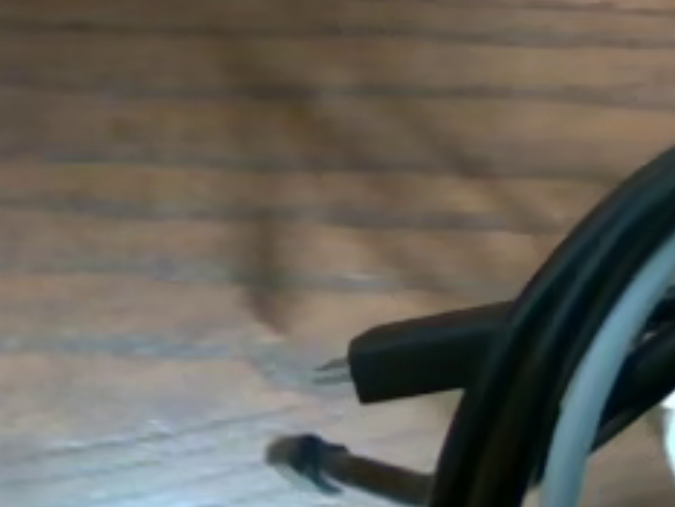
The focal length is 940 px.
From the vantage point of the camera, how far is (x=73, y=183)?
0.618ft

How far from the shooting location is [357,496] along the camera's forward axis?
0.203 m

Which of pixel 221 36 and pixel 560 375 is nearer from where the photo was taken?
pixel 560 375

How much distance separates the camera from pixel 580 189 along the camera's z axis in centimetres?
21.1

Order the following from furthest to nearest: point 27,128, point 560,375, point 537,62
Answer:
1. point 537,62
2. point 27,128
3. point 560,375

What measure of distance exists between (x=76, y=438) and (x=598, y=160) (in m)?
0.124

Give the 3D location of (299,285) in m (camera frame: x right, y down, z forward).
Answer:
(-0.007, 0.006, 0.198)

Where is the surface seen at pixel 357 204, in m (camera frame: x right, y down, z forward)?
(0.005, -0.010, 0.200)

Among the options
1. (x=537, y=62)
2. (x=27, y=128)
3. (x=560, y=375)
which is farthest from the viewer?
(x=537, y=62)

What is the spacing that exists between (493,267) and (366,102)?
1.79 inches

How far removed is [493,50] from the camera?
0.205m

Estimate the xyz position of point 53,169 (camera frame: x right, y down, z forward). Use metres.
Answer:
(-0.052, -0.016, 0.188)

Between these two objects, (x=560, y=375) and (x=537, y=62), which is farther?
(x=537, y=62)

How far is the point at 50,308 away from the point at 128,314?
0.045 feet

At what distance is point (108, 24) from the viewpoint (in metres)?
0.189

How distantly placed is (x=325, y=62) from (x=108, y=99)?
4.3 centimetres

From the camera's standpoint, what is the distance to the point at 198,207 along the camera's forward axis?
19.3cm

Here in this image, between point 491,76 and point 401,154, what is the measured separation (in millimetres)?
27

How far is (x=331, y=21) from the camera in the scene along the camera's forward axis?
19.7cm

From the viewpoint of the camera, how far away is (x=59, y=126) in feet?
0.616

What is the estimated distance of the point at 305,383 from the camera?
0.654ft

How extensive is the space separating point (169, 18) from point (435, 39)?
0.178 feet
